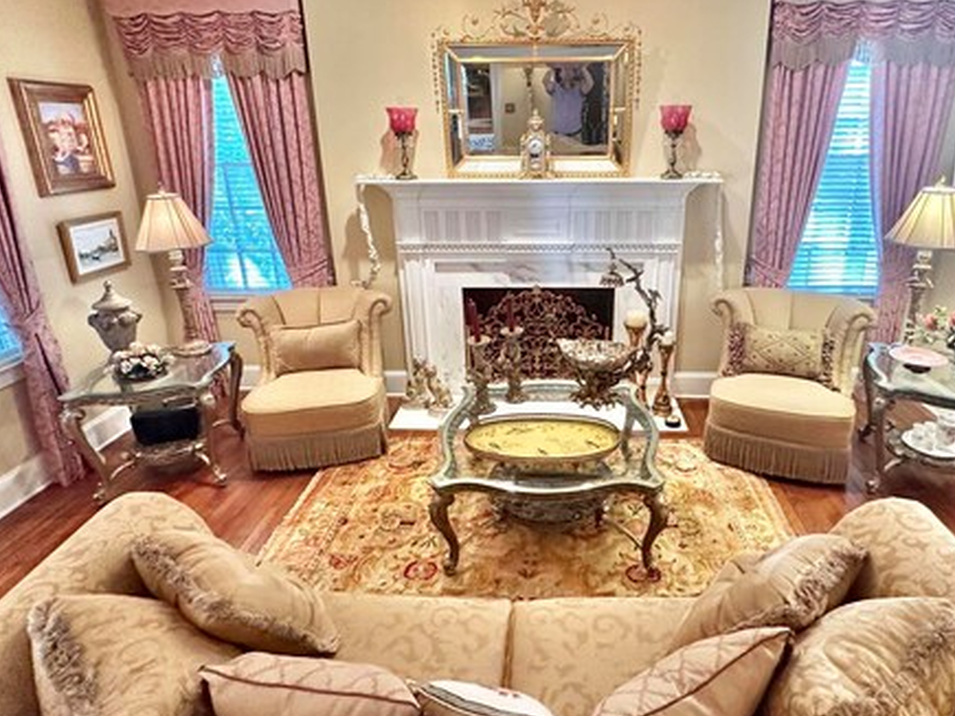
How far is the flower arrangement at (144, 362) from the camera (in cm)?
297.7
